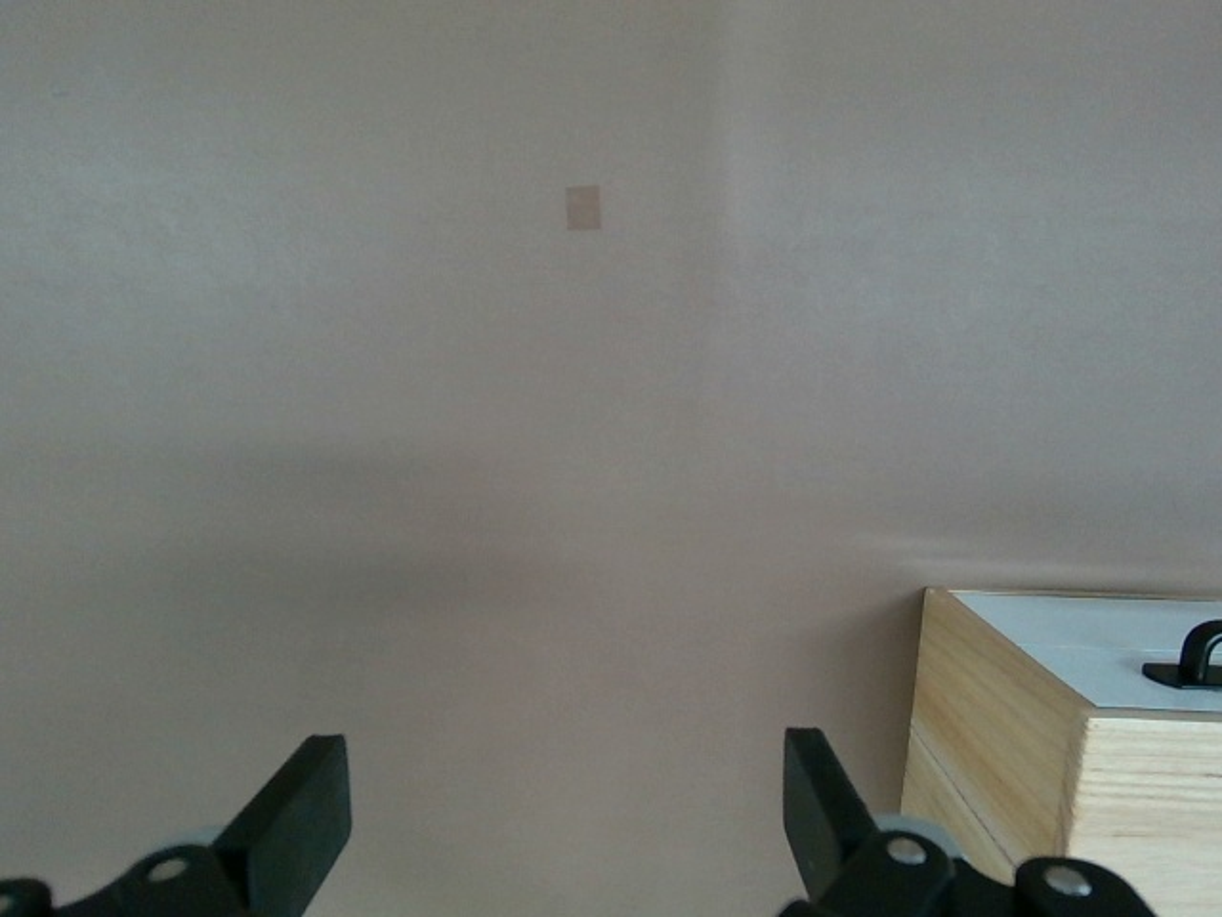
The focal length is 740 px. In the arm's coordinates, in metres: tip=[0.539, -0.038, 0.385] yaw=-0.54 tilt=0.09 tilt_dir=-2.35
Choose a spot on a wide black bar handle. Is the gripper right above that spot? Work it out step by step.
Wide black bar handle: at (1190, 673)
Spot straight below the gripper: (614, 458)
Error right in the image ≈ 0.317 m
Error up in the image ≈ -0.098 m
Image right, in the arm's axes = (cos(yaw), sin(yaw)) = (cos(-0.54), sin(-0.54)) = (0.858, -0.514)
Image up, in the arm's axes = (-sin(yaw), cos(yaw)) = (0.514, 0.858)
Move = error right × image right + error up × image up = 0.317 × (0.858, -0.514) + (-0.098) × (0.514, 0.858) = (0.222, -0.247) m
Goal = tip + move = (0.539, -0.038) + (0.222, -0.247) = (0.761, -0.285) m
Length of the move = √(0.222² + (-0.247)²) = 0.332 m
Lined up (within 0.02 m)? 0.332 ≥ 0.02, so no
